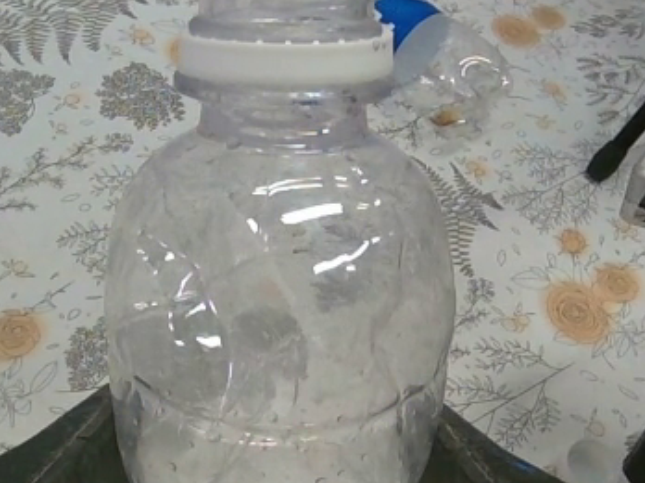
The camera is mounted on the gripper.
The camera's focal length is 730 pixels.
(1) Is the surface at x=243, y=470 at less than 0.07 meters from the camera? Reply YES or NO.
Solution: NO.
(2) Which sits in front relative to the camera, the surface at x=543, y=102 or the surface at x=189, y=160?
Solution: The surface at x=189, y=160.
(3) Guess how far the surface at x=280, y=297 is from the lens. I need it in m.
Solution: 0.109 meters.
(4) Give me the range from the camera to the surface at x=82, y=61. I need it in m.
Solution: 0.504 meters.
